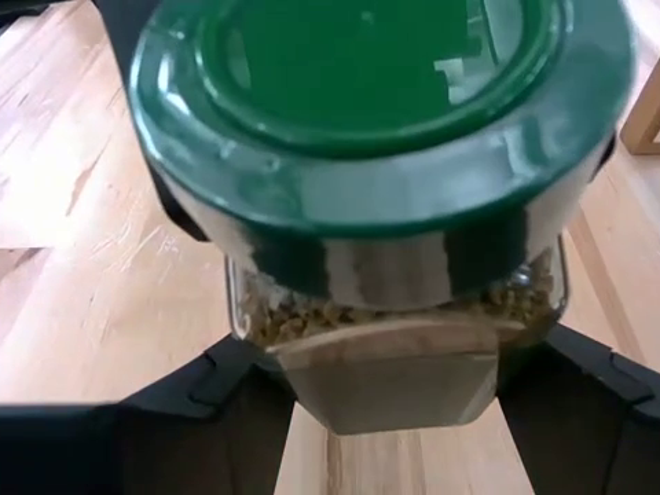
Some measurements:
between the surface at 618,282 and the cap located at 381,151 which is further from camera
surface at 618,282

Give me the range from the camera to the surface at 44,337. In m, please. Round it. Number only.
0.19

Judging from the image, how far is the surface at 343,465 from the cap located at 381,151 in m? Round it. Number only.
0.14

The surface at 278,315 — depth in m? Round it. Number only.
0.07

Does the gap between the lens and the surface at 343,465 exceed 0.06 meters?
Yes.

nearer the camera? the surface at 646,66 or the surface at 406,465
surface at 406,465

